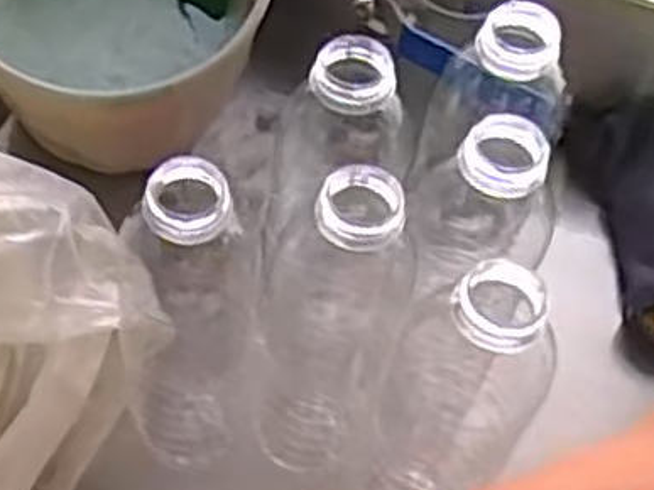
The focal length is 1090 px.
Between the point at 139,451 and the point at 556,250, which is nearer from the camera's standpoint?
the point at 139,451

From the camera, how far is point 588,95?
0.718 m

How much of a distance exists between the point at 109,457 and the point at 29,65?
8.84 inches

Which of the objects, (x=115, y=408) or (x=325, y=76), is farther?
(x=115, y=408)

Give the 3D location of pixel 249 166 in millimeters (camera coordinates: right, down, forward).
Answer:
(-47, -48, 664)

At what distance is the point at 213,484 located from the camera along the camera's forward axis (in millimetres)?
555

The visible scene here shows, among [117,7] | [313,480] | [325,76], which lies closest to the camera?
[325,76]

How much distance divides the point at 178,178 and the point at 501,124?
126mm

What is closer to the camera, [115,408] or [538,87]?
[538,87]

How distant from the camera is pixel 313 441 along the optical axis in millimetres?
563

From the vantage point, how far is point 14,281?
1.615ft

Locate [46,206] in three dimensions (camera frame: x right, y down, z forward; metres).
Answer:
(-0.130, -0.018, 0.497)

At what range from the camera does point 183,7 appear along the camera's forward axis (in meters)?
0.637

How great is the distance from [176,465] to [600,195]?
0.300 m

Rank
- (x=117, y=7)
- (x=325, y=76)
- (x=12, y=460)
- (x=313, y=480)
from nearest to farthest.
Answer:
(x=325, y=76) → (x=12, y=460) → (x=313, y=480) → (x=117, y=7)

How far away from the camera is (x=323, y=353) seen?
22.25 inches

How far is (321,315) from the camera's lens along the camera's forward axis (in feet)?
1.850

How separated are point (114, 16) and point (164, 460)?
0.861ft

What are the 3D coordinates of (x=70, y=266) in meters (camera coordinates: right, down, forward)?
(-0.122, 0.010, 0.509)

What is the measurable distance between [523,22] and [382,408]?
20.8 centimetres

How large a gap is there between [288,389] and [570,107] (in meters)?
0.287

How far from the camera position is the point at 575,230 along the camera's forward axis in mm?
677

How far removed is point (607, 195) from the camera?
2.170 feet
